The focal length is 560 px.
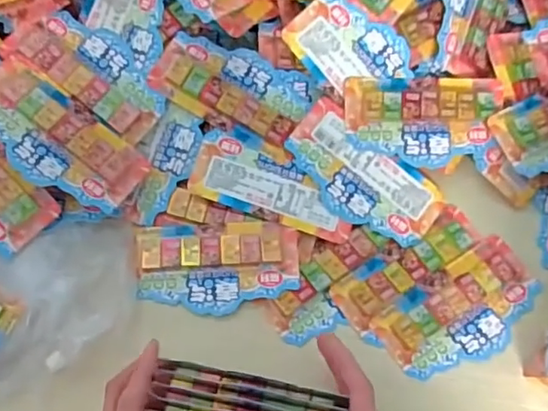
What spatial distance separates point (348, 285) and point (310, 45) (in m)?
0.21

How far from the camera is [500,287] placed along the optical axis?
1.642 ft

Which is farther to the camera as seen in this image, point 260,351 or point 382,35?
point 382,35

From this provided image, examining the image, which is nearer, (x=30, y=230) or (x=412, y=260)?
(x=30, y=230)

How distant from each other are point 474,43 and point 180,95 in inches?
10.79

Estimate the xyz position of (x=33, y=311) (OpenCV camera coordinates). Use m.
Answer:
(-0.191, 0.084, 0.423)

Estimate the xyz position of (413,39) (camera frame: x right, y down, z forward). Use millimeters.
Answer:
(122, -146, 540)

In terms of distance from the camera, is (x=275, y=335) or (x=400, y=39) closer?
(x=275, y=335)

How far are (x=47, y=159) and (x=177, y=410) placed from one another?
8.99 inches

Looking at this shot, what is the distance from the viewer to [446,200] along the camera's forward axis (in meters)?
0.54

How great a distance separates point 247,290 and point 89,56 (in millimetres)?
247

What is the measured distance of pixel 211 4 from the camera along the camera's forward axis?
1.651 feet

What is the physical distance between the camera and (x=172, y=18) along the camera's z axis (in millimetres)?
522

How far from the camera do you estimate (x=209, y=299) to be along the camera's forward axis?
46.8cm

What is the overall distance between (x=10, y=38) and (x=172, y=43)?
0.463ft

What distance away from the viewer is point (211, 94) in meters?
0.50

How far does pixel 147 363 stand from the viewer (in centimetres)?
37.5

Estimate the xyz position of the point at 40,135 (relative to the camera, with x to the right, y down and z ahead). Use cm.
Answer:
(-19.6, -5.7, 45.8)

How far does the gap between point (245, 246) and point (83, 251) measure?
0.446ft

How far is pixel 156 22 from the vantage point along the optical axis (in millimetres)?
517

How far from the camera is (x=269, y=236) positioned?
1.593ft
